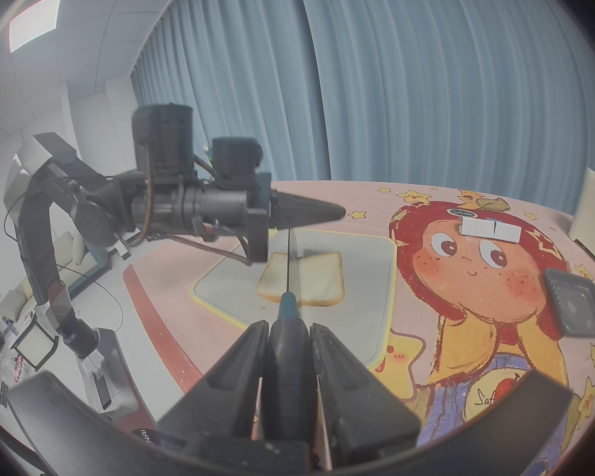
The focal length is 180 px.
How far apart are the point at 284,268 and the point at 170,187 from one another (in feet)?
0.53

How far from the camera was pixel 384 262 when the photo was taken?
21.1 centimetres

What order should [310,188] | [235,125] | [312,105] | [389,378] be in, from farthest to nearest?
1. [235,125]
2. [312,105]
3. [310,188]
4. [389,378]

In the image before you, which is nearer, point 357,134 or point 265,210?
point 265,210

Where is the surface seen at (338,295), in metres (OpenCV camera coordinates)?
(0.043, 0.060, 0.180)

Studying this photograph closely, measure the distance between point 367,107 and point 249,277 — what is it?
0.95 metres

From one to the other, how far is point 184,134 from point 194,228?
0.260 feet

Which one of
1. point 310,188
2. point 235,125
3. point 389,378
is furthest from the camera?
point 235,125

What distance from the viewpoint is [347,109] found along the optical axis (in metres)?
0.79

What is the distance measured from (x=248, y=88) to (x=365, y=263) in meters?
1.40

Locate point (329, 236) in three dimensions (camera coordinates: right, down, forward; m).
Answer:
(0.052, -0.002, 0.284)

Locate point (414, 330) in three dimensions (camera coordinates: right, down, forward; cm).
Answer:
(10.8, 8.5, 13.5)

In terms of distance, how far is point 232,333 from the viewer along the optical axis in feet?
0.54

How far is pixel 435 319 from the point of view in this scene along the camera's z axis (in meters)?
0.14

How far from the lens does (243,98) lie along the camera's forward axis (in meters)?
1.04

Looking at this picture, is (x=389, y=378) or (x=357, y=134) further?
(x=357, y=134)

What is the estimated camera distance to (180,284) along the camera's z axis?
24.1 centimetres

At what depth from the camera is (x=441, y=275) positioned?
0.18 m

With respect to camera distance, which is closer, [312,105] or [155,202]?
[155,202]

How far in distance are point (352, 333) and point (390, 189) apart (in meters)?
0.40

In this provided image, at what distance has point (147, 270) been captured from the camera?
28.9cm

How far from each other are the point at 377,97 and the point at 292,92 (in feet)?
1.57

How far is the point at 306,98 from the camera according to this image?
0.82 m
